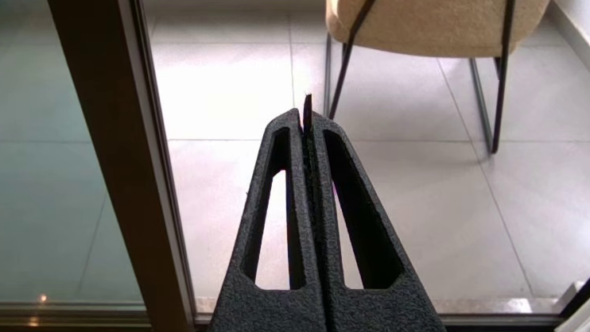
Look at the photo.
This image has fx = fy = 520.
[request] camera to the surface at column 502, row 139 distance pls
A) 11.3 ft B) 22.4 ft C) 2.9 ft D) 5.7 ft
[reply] D) 5.7 ft
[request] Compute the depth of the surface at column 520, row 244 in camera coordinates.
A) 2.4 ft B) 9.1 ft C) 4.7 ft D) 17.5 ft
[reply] C) 4.7 ft
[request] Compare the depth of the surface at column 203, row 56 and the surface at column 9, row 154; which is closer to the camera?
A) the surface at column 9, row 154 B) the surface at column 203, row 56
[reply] A) the surface at column 9, row 154
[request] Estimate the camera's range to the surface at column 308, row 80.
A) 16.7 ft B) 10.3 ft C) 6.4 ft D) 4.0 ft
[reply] C) 6.4 ft
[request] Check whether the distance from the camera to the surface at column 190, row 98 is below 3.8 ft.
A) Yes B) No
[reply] B) No
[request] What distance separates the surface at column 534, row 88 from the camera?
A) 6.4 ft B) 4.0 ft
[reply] A) 6.4 ft
